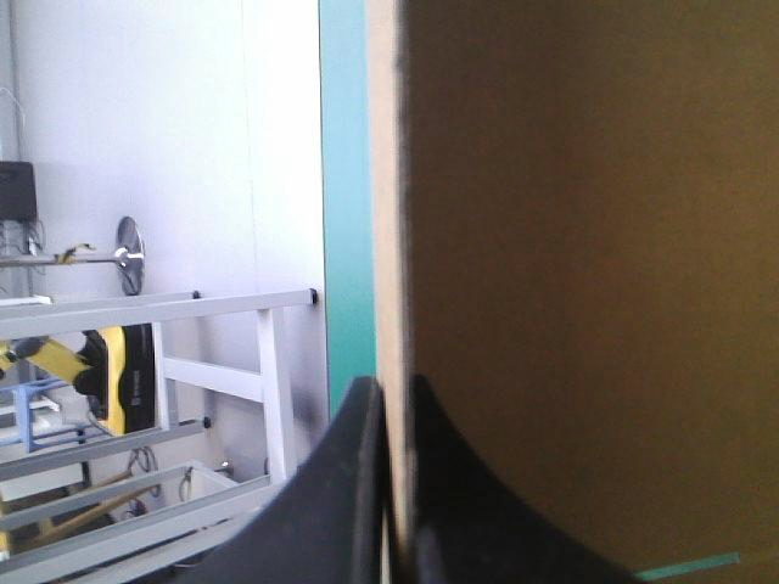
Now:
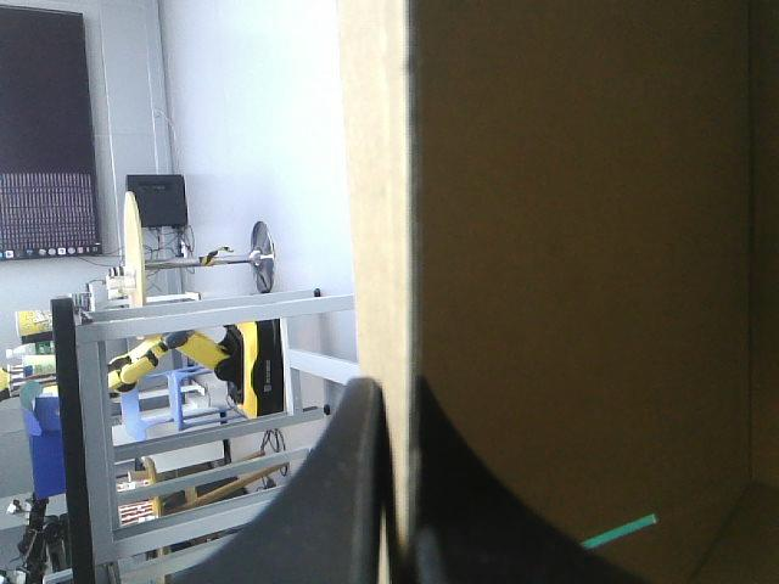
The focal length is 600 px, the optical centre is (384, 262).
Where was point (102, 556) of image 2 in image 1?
out of view
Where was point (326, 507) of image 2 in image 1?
on the gripper
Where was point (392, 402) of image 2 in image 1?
moved
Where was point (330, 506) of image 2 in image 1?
on the gripper
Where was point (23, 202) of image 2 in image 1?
out of view
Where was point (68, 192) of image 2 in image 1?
out of view
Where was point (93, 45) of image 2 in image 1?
out of view
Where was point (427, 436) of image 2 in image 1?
on the gripper
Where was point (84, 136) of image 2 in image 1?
out of view
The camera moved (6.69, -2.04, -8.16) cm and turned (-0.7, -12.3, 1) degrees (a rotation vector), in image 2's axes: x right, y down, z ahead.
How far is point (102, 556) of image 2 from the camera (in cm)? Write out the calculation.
Match in image 1: out of view, so can't triangulate
Estimated depth ≈ 111.5 cm
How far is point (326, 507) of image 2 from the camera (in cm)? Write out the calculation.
Match in image 1: it moves with the camera, so can't triangulate
Estimated depth ≈ 7.4 cm
